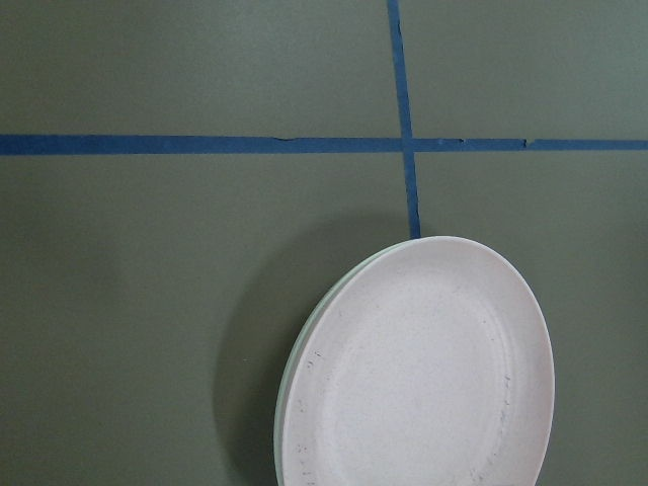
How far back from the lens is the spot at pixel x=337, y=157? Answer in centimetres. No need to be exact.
It's roughly 31 cm from the lens.
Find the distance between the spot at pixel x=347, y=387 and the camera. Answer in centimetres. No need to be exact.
Maybe 29 cm.
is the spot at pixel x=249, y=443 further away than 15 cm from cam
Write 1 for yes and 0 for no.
1
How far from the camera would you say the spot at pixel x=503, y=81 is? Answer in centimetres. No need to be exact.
The camera is 38 cm from the spot at pixel x=503, y=81.
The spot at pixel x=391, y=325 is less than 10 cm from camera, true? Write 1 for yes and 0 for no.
0
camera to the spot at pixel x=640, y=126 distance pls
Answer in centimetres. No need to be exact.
Roughly 47 cm from the viewpoint.
